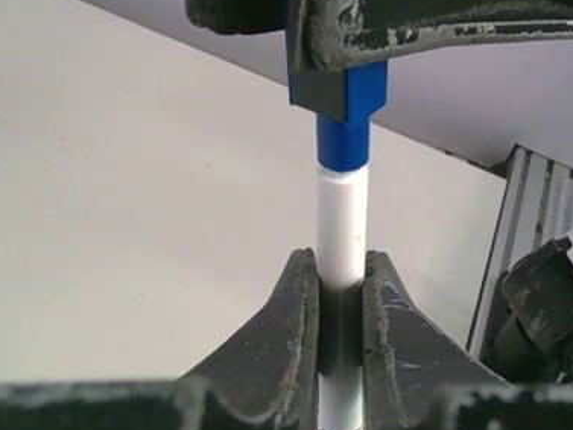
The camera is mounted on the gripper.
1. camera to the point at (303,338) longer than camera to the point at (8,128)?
no
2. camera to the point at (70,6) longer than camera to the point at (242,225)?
yes
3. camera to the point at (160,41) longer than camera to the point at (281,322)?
yes
